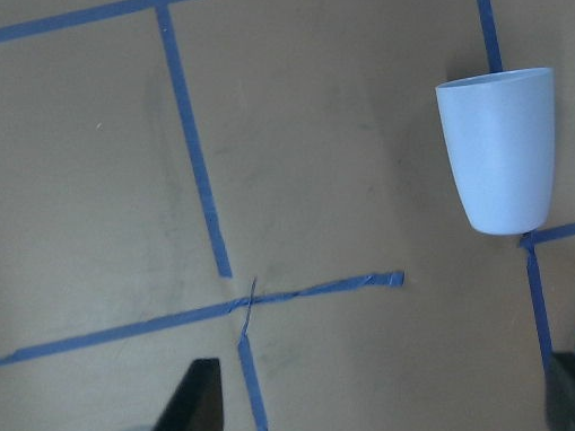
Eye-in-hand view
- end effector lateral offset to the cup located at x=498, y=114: right: 8.6 cm
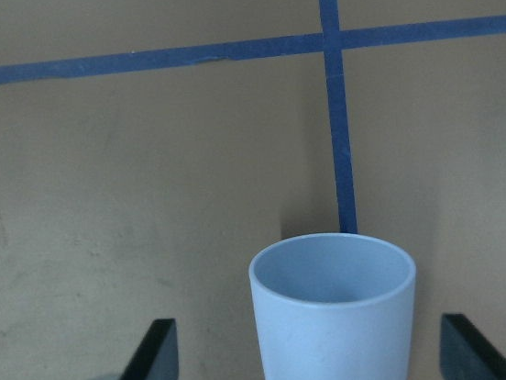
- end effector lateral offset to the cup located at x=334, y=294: right: 2.0 cm
